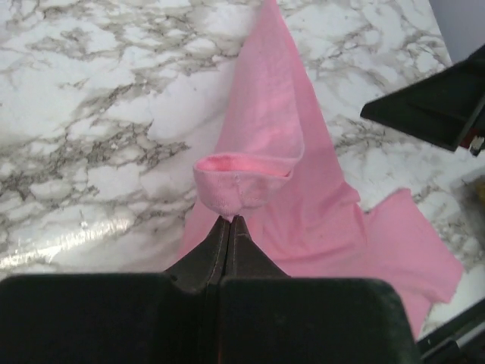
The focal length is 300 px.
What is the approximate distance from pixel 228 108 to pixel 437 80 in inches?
9.82

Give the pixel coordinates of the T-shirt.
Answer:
(265,129)

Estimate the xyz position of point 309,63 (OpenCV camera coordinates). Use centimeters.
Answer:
(10.2, -19.4, 46.9)

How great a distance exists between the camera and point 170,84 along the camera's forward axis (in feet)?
1.285

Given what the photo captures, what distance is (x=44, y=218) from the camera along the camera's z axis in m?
0.322

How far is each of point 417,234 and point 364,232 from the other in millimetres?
108

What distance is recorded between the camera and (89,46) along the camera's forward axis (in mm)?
366

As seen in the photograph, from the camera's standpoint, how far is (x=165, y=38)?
39.9 cm

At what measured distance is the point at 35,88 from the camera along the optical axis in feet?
1.114

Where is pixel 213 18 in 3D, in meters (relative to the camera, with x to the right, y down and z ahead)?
(-0.045, -0.243, 0.428)

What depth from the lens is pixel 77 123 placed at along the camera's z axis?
34.8cm

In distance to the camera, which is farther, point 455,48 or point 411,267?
point 455,48

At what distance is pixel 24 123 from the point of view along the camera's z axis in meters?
0.330

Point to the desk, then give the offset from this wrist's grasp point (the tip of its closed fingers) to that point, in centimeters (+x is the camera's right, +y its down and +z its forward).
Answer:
[91,98], offset (-17.9, -12.5, 20.8)

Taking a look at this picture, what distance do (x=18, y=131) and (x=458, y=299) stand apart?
67.9cm

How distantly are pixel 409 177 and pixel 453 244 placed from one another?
0.466 ft

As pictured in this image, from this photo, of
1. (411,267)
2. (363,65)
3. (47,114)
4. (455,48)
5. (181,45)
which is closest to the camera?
(47,114)

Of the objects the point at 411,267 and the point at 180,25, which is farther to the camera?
the point at 411,267

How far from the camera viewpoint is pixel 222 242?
10.6 centimetres
